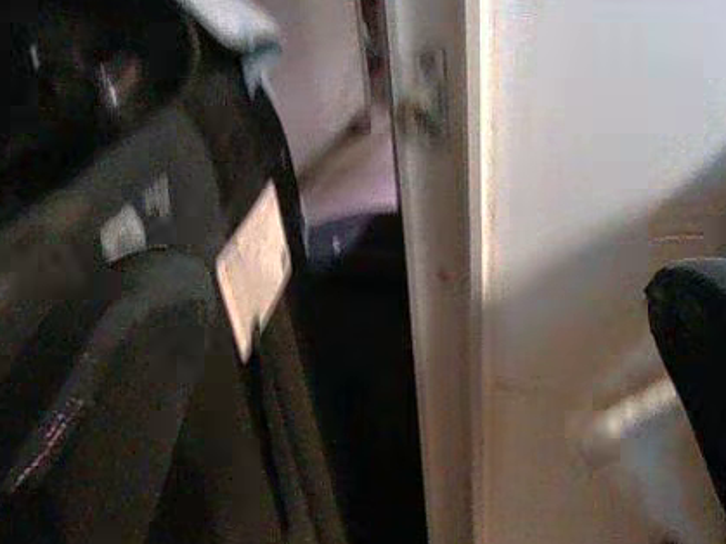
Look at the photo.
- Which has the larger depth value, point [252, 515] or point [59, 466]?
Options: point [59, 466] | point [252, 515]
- point [252, 515]
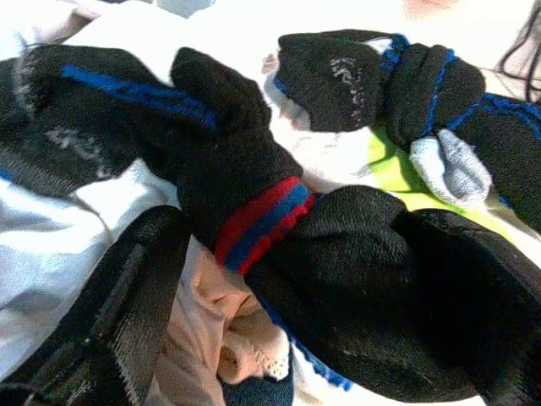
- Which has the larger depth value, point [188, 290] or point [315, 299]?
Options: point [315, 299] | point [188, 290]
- point [188, 290]
